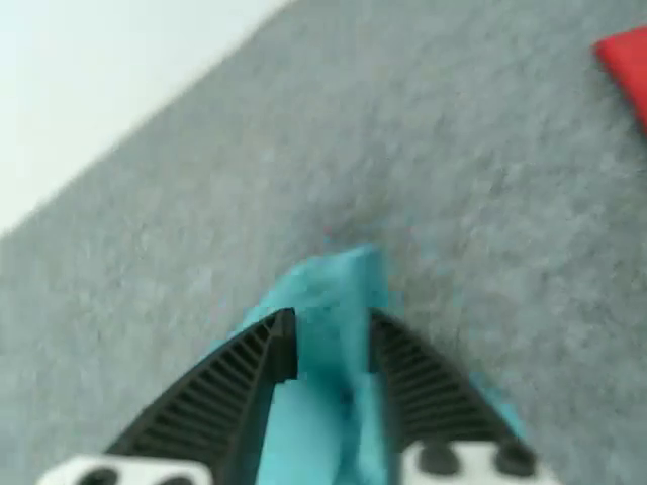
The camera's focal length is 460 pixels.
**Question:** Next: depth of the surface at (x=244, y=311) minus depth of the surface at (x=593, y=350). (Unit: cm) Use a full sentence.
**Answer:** Compared with the surface at (x=593, y=350), the surface at (x=244, y=311) is farther from the lens by 5.1 centimetres.

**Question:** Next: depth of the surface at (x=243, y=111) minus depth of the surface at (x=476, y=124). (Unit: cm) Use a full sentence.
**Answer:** Compared with the surface at (x=476, y=124), the surface at (x=243, y=111) is farther from the lens by 5.2 centimetres.

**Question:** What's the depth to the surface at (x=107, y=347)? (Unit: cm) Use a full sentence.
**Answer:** From the viewpoint of this photo, the surface at (x=107, y=347) is 32.4 centimetres away.

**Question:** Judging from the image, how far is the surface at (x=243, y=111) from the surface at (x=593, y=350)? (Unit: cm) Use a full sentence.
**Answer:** The real-world distance between the surface at (x=243, y=111) and the surface at (x=593, y=350) is approximately 30.9 centimetres.

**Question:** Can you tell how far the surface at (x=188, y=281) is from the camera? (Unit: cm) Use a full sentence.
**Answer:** Relative to the camera, the surface at (x=188, y=281) sits at a depth of 33.3 centimetres.

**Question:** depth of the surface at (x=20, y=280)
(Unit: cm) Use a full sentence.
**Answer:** In camera coordinates, the surface at (x=20, y=280) has a depth of 36.3 centimetres.

